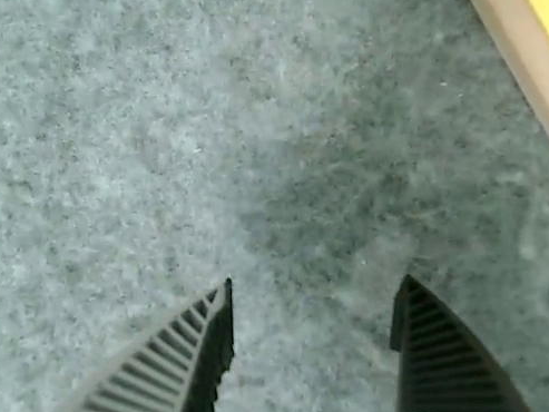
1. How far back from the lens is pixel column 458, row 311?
13.6 centimetres
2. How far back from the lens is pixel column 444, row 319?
10.7 centimetres
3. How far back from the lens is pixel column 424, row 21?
13.7 centimetres
